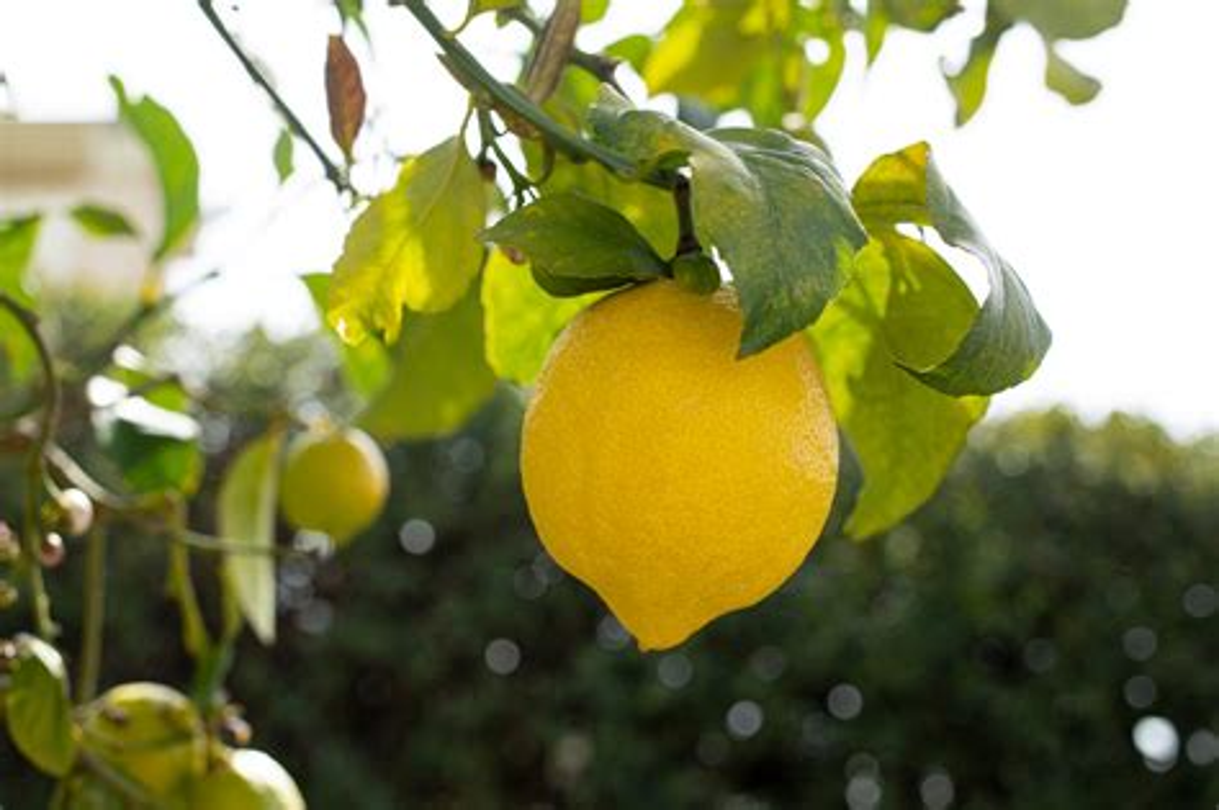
What is the range offset of the thin twig seen at (93, 615) behind the surface at (795, 243)? -> 36.3 cm
Please tell me the depth of the surface at (600, 255) as seen from the camera. -> 63.6 cm
how far away is the surface at (613, 124) from the camera in this shot -> 58.1 cm
Estimate the camera's range to the surface at (765, 492). -> 62.0 cm
how far is it the thin twig seen at (93, 615) to the surface at (613, 124) -> 40.4 cm
